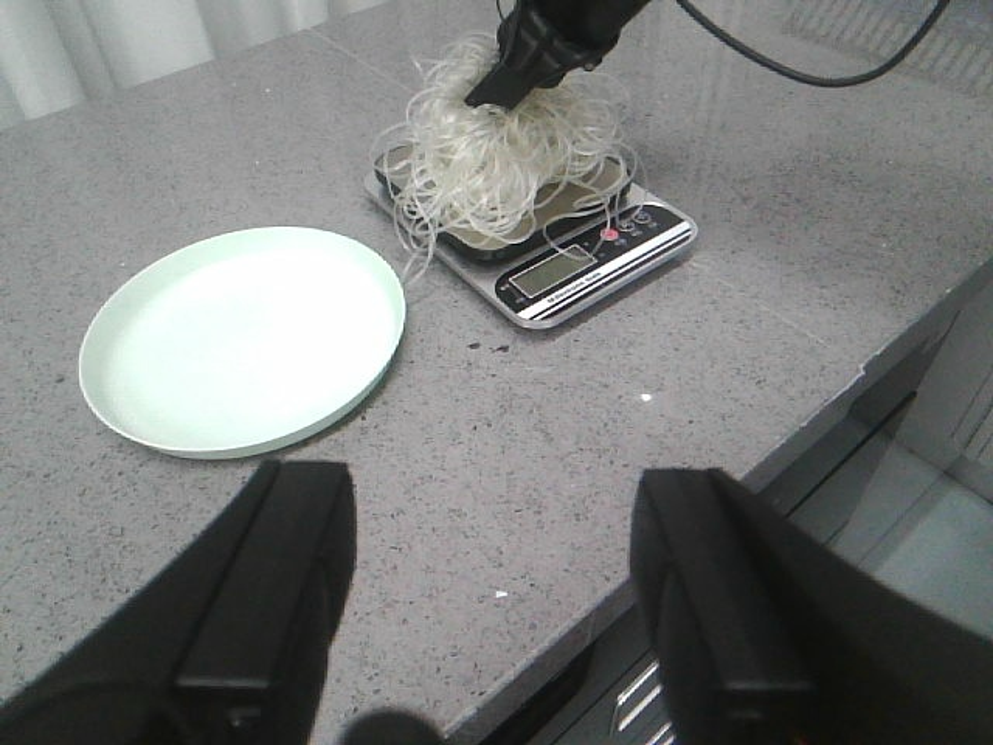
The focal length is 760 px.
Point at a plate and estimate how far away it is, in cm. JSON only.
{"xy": [241, 343], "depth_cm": 45.2}
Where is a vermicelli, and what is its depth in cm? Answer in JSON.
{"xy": [497, 148], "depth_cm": 45.7}
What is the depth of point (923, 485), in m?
1.350
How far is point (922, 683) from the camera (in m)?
0.065
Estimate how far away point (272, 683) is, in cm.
7.4
